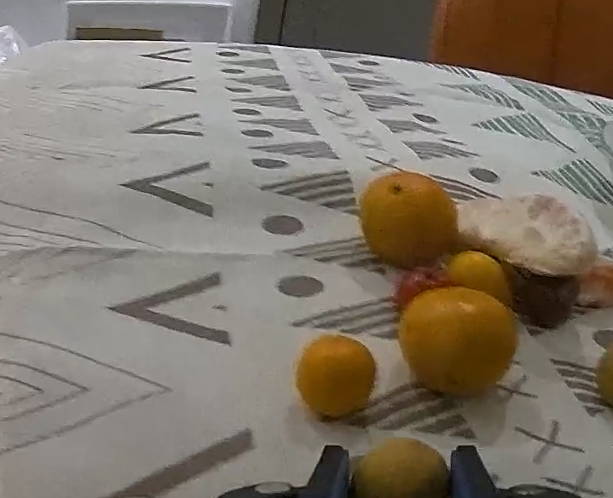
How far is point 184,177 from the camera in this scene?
0.303 m

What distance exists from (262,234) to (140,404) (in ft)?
0.375

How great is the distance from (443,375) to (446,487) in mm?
67

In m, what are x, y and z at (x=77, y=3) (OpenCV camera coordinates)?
(-0.636, -0.665, 1.553)

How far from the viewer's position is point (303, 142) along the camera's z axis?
14.37 inches

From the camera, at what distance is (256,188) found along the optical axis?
11.98 inches

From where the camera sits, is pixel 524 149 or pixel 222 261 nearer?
pixel 222 261

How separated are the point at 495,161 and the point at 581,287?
0.457 feet

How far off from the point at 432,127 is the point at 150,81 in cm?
20.5

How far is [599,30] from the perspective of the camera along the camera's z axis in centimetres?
86.0

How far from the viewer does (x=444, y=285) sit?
0.233m

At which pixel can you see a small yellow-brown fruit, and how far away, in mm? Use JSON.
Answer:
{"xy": [400, 489], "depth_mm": 128}

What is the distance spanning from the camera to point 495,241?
0.850ft

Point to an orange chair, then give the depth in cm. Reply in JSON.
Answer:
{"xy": [560, 23], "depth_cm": 85.9}

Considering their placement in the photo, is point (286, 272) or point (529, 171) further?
point (529, 171)

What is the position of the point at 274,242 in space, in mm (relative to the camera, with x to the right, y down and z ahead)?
(-14, -3, 277)

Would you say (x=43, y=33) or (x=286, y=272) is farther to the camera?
(x=43, y=33)

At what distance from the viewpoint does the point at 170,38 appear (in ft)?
5.418

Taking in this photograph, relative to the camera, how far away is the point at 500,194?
1.126 feet
